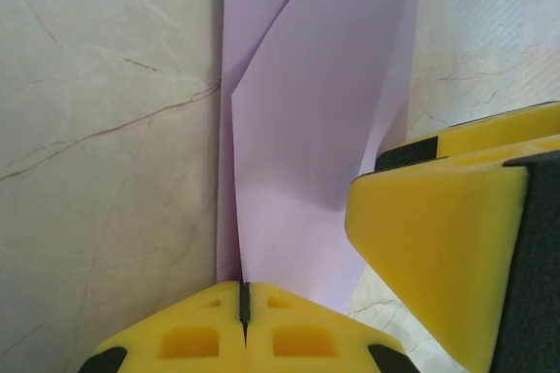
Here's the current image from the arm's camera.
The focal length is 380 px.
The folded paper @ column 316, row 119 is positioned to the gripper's right.
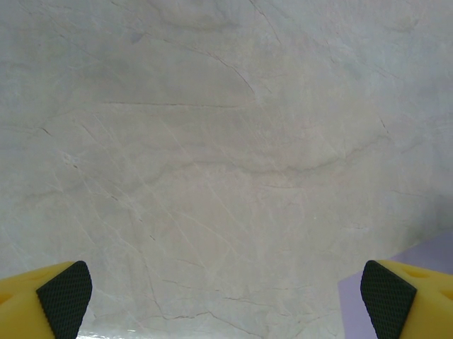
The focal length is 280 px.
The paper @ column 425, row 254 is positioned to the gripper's right.
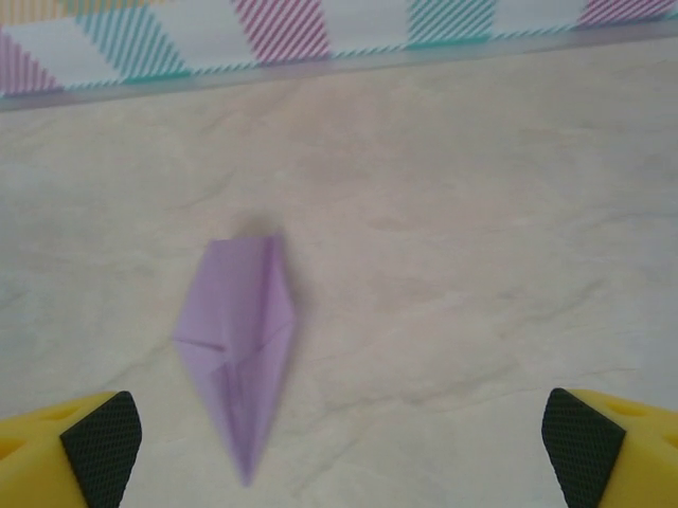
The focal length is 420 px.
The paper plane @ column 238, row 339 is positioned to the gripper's left.
